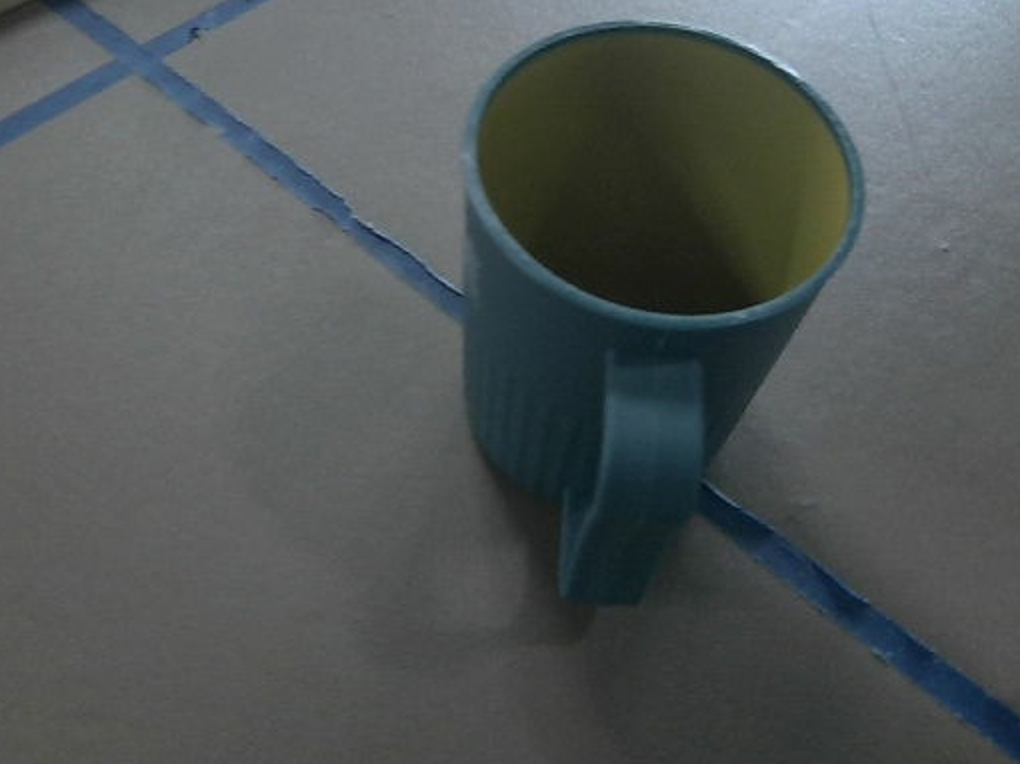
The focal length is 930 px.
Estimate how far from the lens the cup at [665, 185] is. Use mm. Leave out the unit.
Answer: 242
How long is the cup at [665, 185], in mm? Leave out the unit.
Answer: 120
